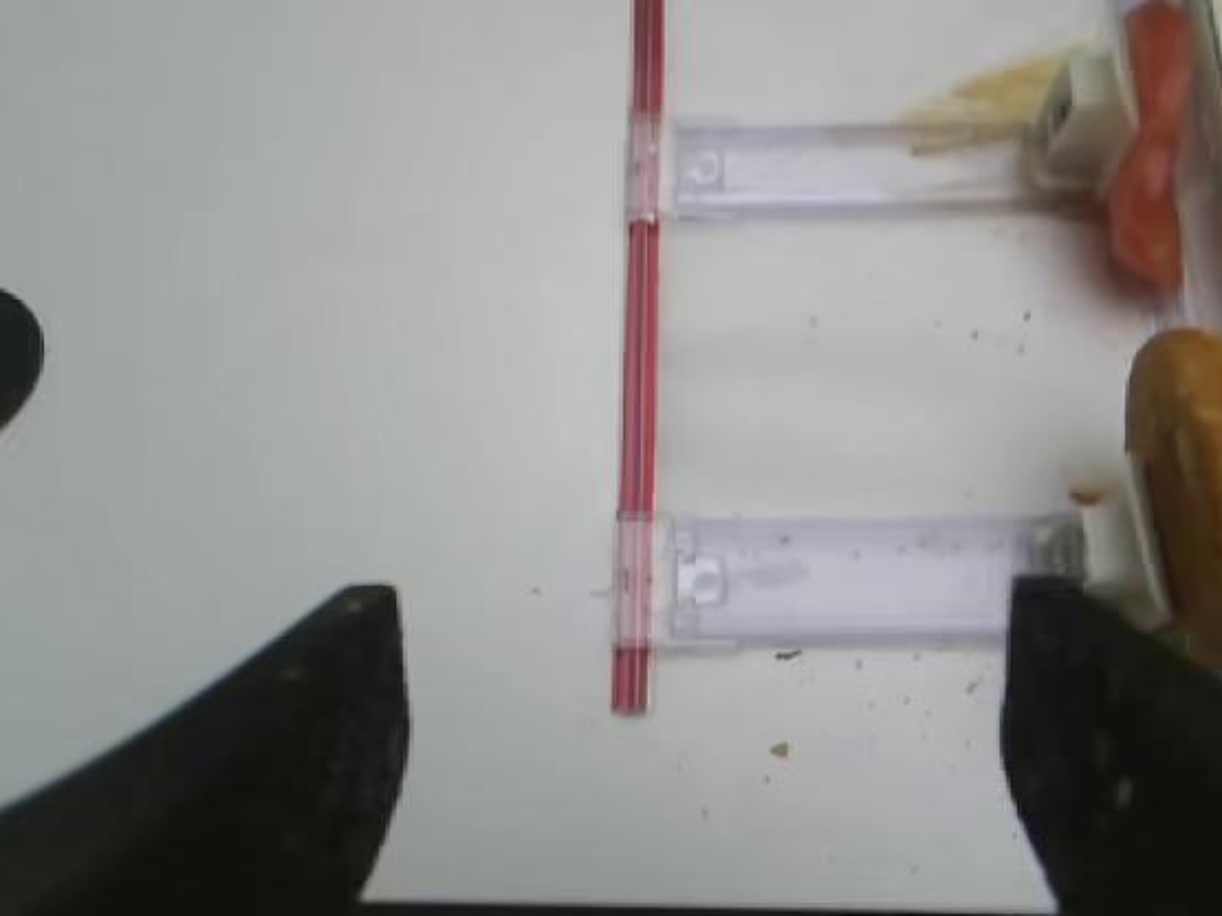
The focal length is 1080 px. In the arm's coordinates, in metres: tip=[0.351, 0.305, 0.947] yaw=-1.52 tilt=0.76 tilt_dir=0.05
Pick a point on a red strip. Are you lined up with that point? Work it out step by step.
Red strip: pixel (639, 371)
Where the gripper would land if lowered vertically: (695, 769)
Error right in the picture ≈ -0.017 m
Error up in the picture ≈ 0.119 m
Picture right, in the arm's axes = (cos(yaw), sin(yaw)) = (cos(-1.52), sin(-1.52)) = (0.051, -0.999)
Picture up, in the arm's axes = (-sin(yaw), cos(yaw)) = (0.999, 0.051)
Move = error right * picture right + error up * picture up = -0.017 * (0.051, -0.999) + 0.119 * (0.999, 0.051) = (0.118, 0.023) m
Goal = tip + move = (0.351, 0.305) + (0.118, 0.023) = (0.469, 0.328) m
Distance to move = sqrt(0.118^2 + 0.023^2) = 0.120 m
Lined up (within 0.02 m)? 0.120 >= 0.02, so no
